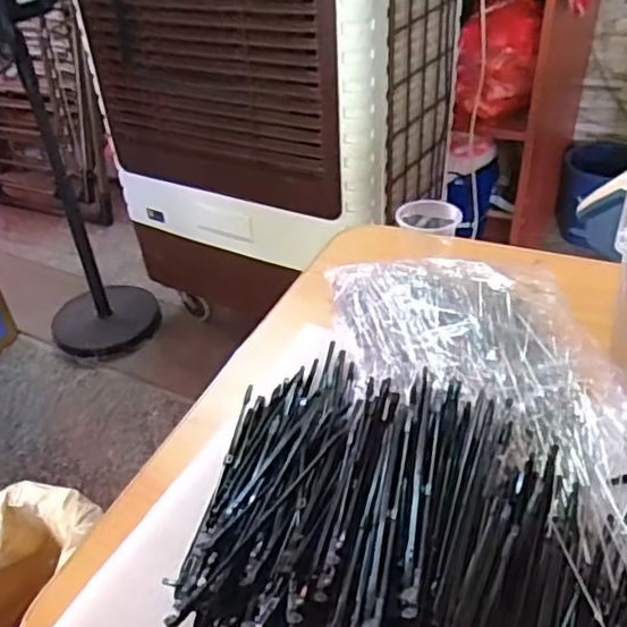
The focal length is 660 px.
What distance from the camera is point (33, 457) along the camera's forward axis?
1491 mm

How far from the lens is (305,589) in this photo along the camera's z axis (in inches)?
13.82

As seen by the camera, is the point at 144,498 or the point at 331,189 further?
the point at 331,189

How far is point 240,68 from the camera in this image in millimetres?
1224

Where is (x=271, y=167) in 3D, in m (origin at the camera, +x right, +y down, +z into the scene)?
(-0.085, -0.288, 1.332)

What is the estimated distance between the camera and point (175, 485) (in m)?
0.475

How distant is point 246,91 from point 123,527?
97.3cm

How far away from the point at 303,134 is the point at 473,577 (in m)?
0.998

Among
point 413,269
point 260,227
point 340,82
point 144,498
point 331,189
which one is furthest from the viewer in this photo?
point 260,227

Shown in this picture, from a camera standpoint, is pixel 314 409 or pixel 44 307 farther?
pixel 44 307

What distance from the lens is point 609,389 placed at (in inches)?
19.41

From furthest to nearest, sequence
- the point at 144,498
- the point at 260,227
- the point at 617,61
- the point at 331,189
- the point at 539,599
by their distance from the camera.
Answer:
the point at 617,61 > the point at 260,227 > the point at 331,189 > the point at 144,498 > the point at 539,599

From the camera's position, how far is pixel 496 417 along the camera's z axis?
47.4cm

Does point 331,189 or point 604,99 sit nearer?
point 331,189

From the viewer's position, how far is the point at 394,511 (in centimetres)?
39.2

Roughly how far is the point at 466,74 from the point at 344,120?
561 millimetres

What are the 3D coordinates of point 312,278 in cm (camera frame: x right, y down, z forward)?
(-0.2, -3.7, 71.6)

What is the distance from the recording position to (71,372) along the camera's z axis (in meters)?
1.670

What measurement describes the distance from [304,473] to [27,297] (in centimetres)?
154.2

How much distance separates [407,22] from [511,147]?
27.09 inches

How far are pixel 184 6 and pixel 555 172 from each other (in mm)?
1211

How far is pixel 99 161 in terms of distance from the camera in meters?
2.197

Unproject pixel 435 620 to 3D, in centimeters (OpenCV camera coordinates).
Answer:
(6.6, 16.6, 35.0)
